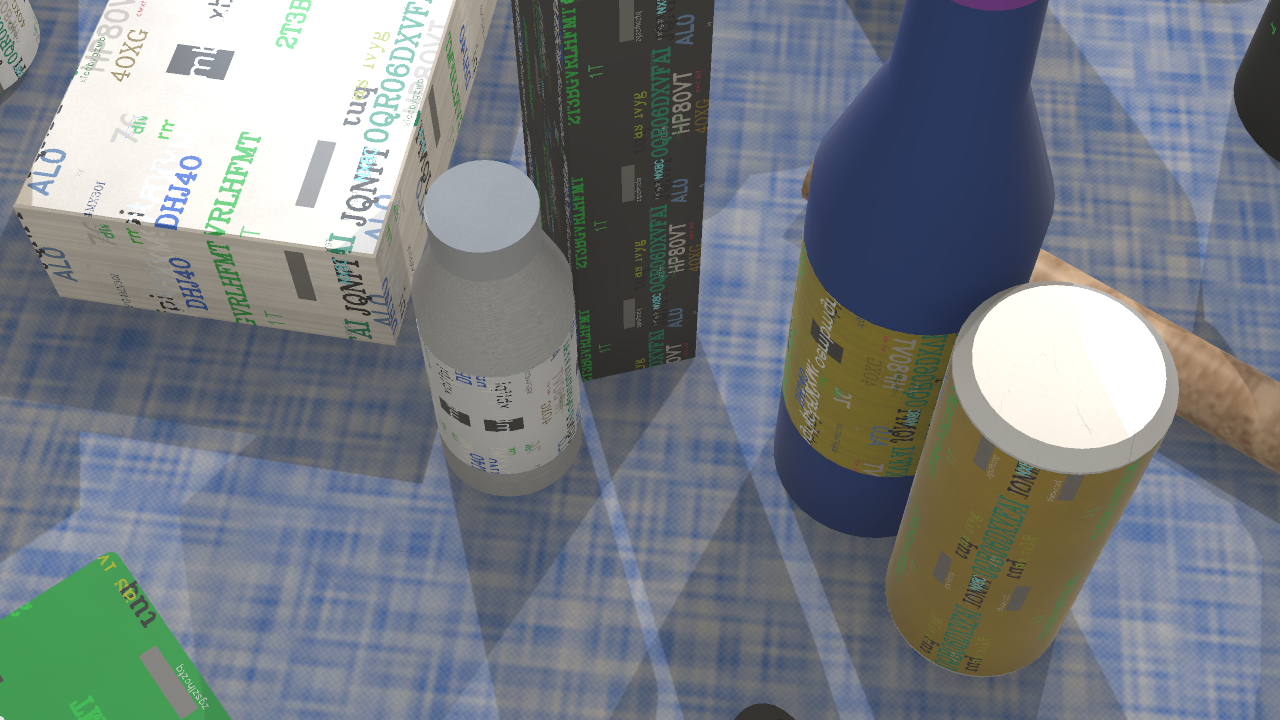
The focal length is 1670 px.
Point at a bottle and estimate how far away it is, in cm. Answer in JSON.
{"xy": [497, 331], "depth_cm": 44.6}
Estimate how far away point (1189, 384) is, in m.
0.518
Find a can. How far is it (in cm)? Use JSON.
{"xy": [1026, 472], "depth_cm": 38.4}
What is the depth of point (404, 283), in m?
0.550
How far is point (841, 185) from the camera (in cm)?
39.8
